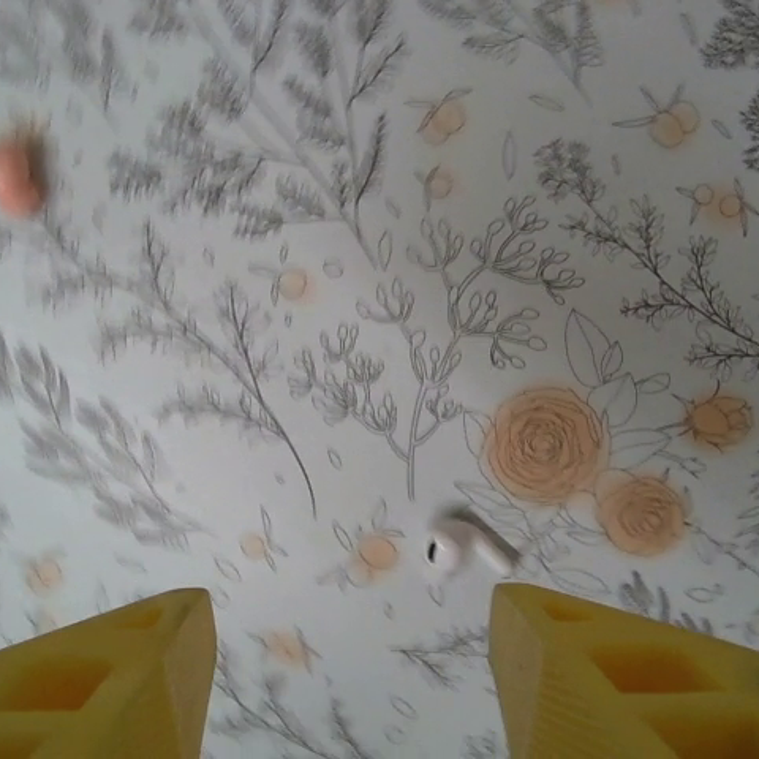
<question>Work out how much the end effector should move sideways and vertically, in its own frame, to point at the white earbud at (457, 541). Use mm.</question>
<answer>37 mm to the right, then 63 mm down</answer>
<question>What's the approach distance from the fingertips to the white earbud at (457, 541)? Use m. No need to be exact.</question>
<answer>Approximately 0.09 m</answer>
